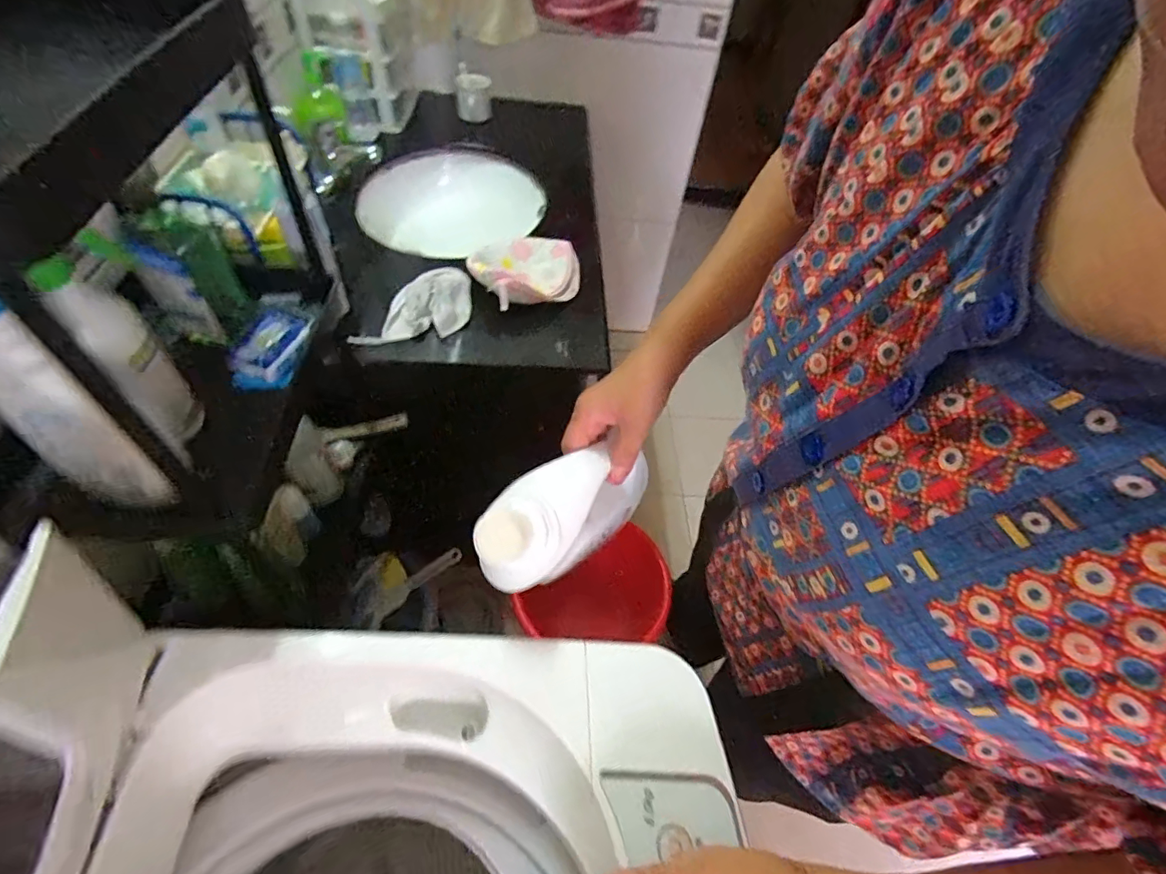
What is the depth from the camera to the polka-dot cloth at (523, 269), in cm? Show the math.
Edge pixels: (470, 275), (579, 260)
Actual size across the line of sight ≈ 18.3 cm
Size in pixels = √((579 − 470)² + (275 − 260)²) = 110 px
Focal length ≈ 530 px
Depth = focal length × actual size / size in pixels = 530 × 18.3 / 110 = 88.2 cm
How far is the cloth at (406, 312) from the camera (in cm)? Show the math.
Edge pixels: (347, 338), (467, 324)
Actual size across the line of sight ≈ 18.4 cm
Size in pixels = √((467 − 347)² + (338 − 324)²) = 121 px
Depth = focal length × actual size / size in pixels = 530 × 18.4 / 121 = 80.6 cm
